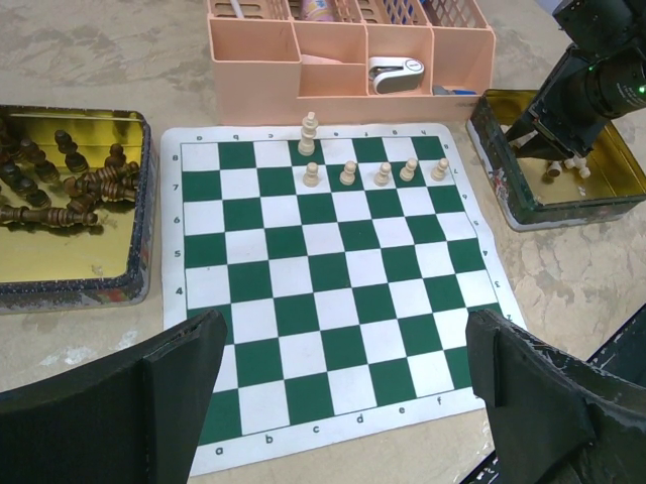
Q1. How far forward until the jaws are level with the stapler? (Unit: centimeters)
A1. 39.9

Q2. Sideways adjustment for the pale tan pawn located at (347, 175)? (Unit: centimeters) Use signs: + is right.
A2. -2.0

Q3. How far ahead of your fingertips is the board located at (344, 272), counting only the way the gripper faces? (Unit: centimeters)
A3. 18.3

Q4. Can you confirm the stapler lies to the right of the end effector? True or false?
A4. True.

Q5. How far must the arm move sideways so the gripper is aligned with the board? (Unit: centimeters) Positive means right.
A5. -2.0

